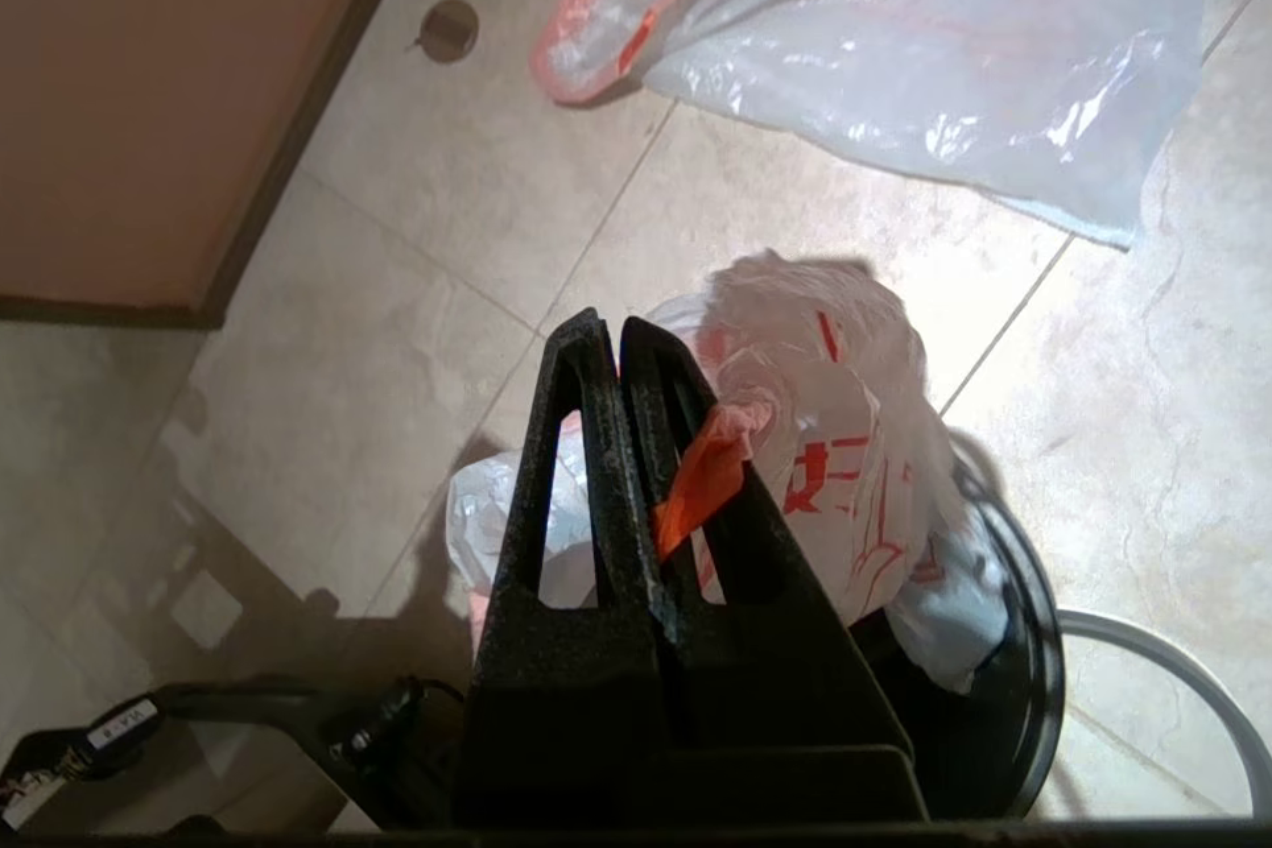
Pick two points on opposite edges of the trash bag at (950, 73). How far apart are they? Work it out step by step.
Real size ~ 46.5 cm
Edges: (533, 73), (1198, 73)
Size in the image = 1198 - 533 = 665 px
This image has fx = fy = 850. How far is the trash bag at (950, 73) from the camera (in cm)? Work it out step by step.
Depth = focal length * real size / size in the image = 850 * 46.5 / 665 = 59.4 cm
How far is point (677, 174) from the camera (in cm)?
69.8
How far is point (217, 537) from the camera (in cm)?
88.3
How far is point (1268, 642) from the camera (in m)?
0.557
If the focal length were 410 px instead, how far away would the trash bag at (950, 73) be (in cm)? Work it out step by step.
Depth = focal length * real size / size in the image = 410 * 46.5 / 665 = 28.7 cm
